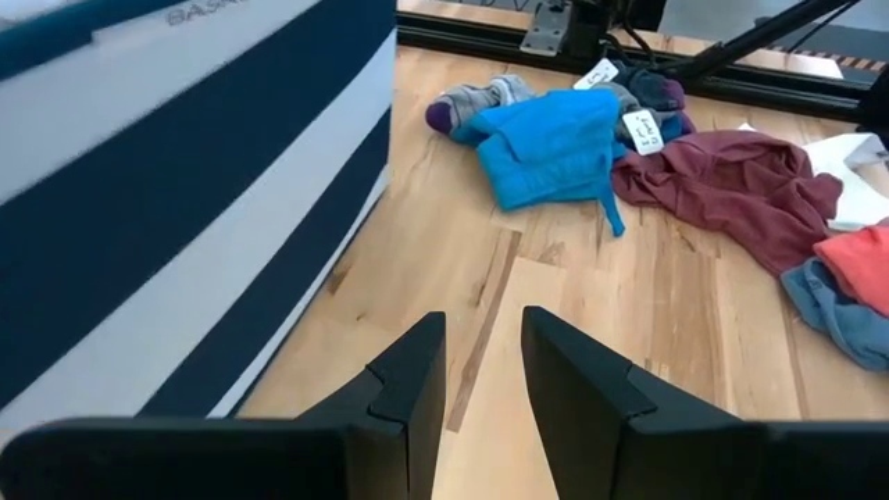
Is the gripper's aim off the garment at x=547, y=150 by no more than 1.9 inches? no
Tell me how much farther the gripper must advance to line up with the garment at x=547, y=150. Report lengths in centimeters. around 34.3 centimeters
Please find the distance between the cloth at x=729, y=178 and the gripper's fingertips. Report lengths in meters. around 0.422 meters
